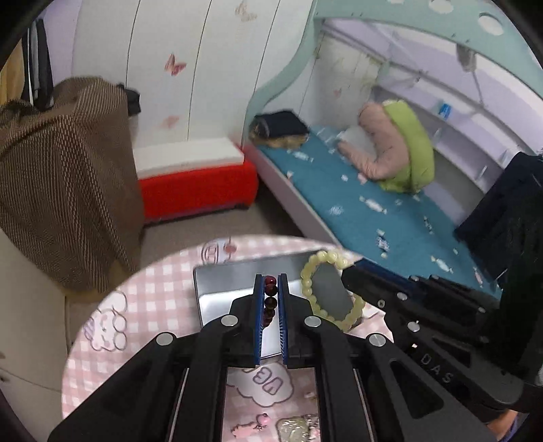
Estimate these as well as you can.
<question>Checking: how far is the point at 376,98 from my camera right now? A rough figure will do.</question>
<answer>Roughly 151 cm.</answer>
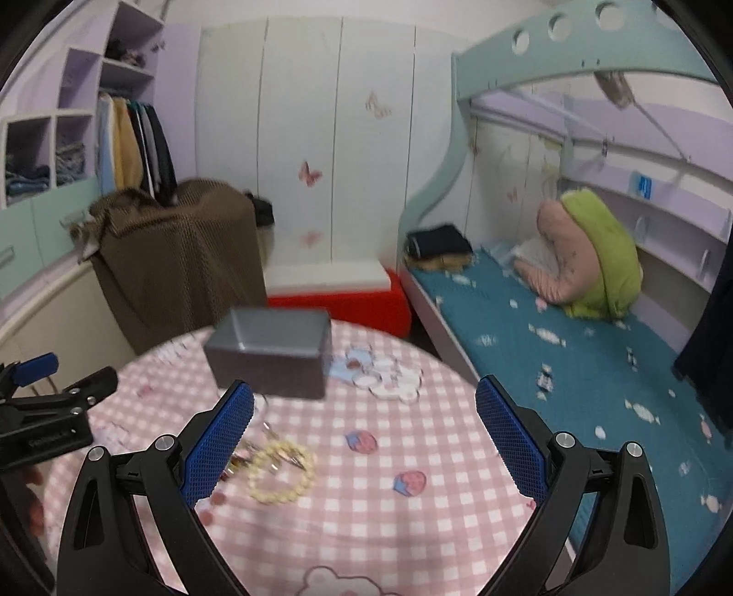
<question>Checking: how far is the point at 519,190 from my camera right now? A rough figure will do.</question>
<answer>Roughly 152 cm.</answer>
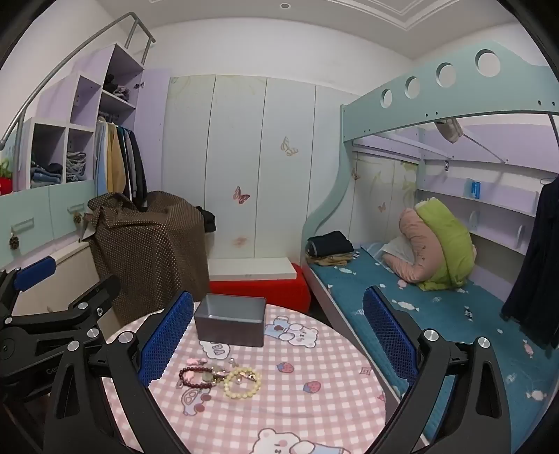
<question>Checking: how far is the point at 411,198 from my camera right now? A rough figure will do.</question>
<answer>Roughly 182 cm.</answer>
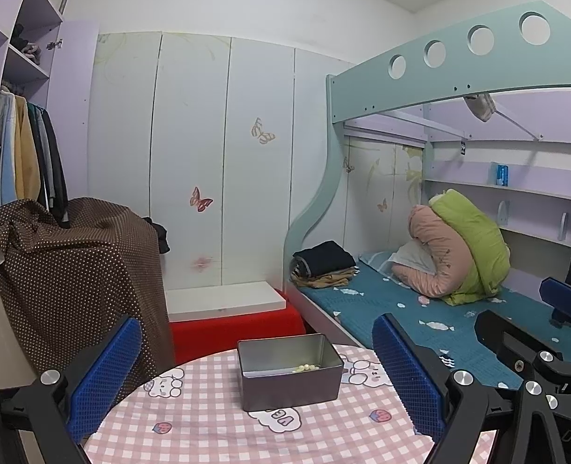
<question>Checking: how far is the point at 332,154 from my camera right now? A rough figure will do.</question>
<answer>Roughly 175 cm.</answer>
